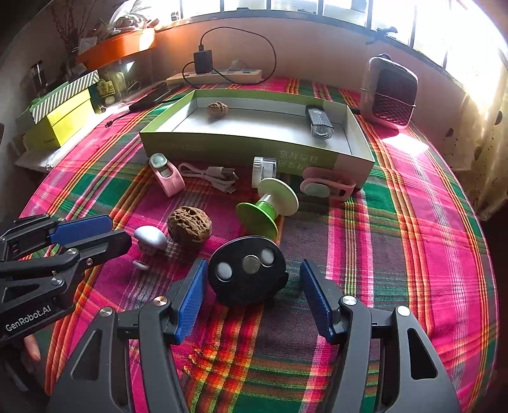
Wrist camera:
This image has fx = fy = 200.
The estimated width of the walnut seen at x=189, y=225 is 3.0 cm.
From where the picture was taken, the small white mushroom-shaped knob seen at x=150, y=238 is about 11.3 cm away.
